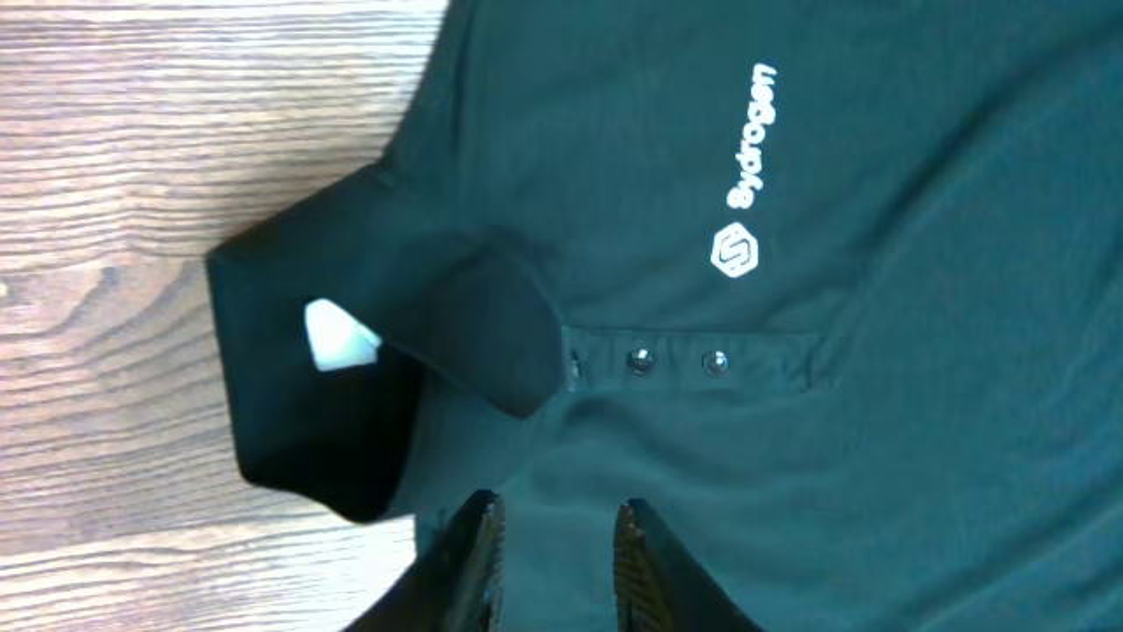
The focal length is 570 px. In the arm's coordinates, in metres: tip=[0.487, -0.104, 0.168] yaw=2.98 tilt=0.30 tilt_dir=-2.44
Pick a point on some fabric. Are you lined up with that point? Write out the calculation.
Fabric: pixel (793, 185)
Spot straight below the gripper: (489, 314)
Error right in the picture ≈ 0.147 m
Error up in the picture ≈ 0.055 m
Picture right, in the arm's axes = (cos(yaw), sin(yaw)) = (cos(2.98), sin(2.98)) = (-0.987, 0.161)
Picture up, in the arm's axes = (-sin(yaw), cos(yaw)) = (-0.161, -0.987)
Move = error right × picture right + error up × picture up = 0.147 × (-0.987, 0.161) + 0.055 × (-0.161, -0.987) = (-0.154, -0.031) m
Goal = tip + move = (0.487, -0.104) + (-0.154, -0.031) = (0.333, -0.135) m
Distance to move = √((-0.154)² + (-0.031)²) = 0.157 m
Lined up (within 0.02 m)? 0.157 ≥ 0.02, so no
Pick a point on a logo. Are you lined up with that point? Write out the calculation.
Logo: pixel (734, 243)
Spot straight below the gripper: (489, 314)
Error right in the picture ≈ 0.119 m
Error up in the picture ≈ 0.029 m
Picture right, in the arm's axes = (cos(yaw), sin(yaw)) = (cos(2.98), sin(2.98)) = (-0.987, 0.161)
Picture up, in the arm's axes = (-sin(yaw), cos(yaw)) = (-0.161, -0.987)
Move = error right × picture right + error up × picture up = 0.119 × (-0.987, 0.161) + 0.029 × (-0.161, -0.987) = (-0.122, -0.009) m
Goal = tip + move = (0.487, -0.104) + (-0.122, -0.009) = (0.365, -0.113) m
Distance to move = √((-0.122)² + (-0.009)²) = 0.122 m
Lined up (within 0.02 m)? 0.122 ≥ 0.02, so no
